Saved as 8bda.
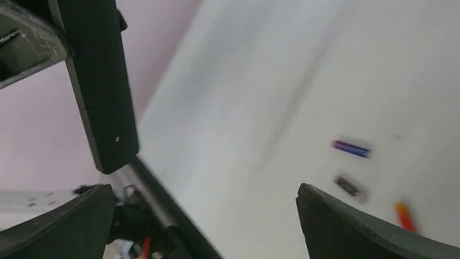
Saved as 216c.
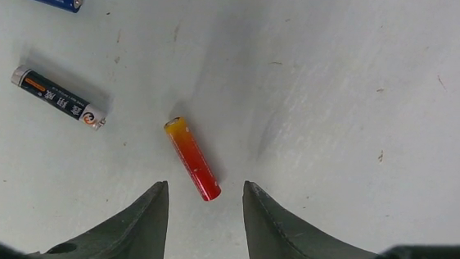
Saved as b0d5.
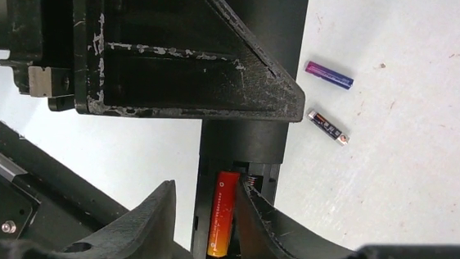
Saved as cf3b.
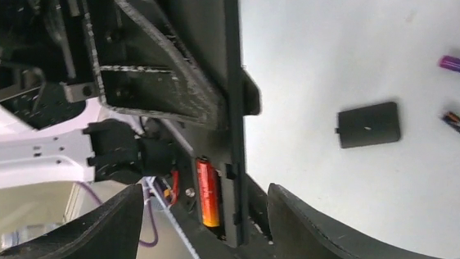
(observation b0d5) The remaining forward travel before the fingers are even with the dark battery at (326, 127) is 12 centimetres.
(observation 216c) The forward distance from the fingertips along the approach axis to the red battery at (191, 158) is 1 centimetre.
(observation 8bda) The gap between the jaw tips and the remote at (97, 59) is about 10 centimetres.
